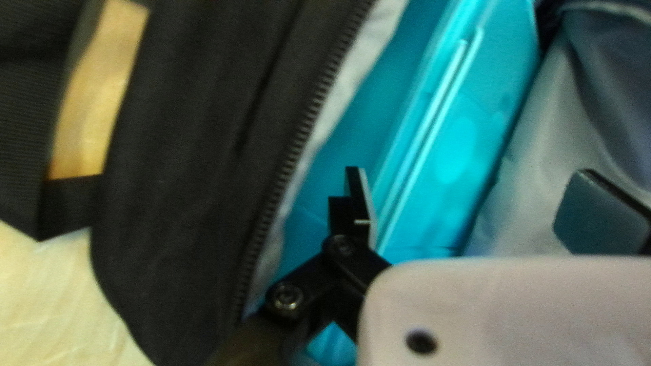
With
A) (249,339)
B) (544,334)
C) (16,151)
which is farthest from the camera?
(16,151)

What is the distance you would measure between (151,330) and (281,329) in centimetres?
10.6

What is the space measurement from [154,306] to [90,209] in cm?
5.2

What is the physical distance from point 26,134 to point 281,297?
112mm

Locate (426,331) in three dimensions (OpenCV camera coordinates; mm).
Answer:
(22, 31, 72)

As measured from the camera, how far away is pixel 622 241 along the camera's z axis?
0.402 feet

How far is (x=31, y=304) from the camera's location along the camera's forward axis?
154 mm

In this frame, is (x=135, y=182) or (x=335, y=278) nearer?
(x=335, y=278)

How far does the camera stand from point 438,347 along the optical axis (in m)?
0.068

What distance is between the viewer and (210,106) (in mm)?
153

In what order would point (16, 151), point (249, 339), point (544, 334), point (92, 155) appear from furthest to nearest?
point (92, 155) > point (16, 151) > point (249, 339) > point (544, 334)

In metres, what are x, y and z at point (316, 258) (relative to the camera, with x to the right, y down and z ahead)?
(-0.001, 0.027, 0.117)

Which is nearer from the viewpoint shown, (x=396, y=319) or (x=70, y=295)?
(x=396, y=319)

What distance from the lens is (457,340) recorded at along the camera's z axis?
0.069 meters

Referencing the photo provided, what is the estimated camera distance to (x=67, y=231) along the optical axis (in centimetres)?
15.2

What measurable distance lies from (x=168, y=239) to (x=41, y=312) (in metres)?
0.065

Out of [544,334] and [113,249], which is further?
[113,249]

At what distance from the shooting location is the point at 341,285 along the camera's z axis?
0.110 meters

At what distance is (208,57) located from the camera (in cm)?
15.0

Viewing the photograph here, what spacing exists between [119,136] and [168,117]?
2.2 cm

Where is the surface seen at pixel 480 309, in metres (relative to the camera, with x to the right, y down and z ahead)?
(0.034, 0.028, 0.075)

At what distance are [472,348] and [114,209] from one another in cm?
15.0

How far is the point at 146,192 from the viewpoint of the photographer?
0.516 ft
